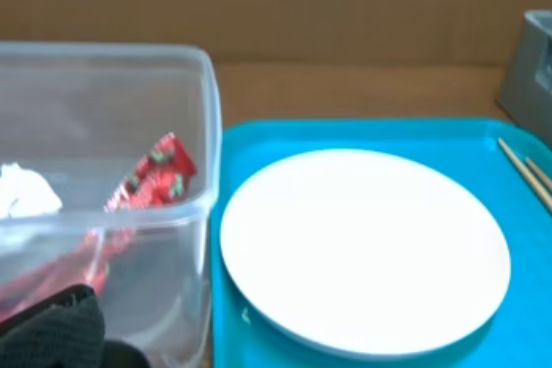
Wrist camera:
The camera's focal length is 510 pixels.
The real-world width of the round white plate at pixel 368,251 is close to 18 cm.
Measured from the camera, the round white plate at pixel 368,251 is 34 cm away.
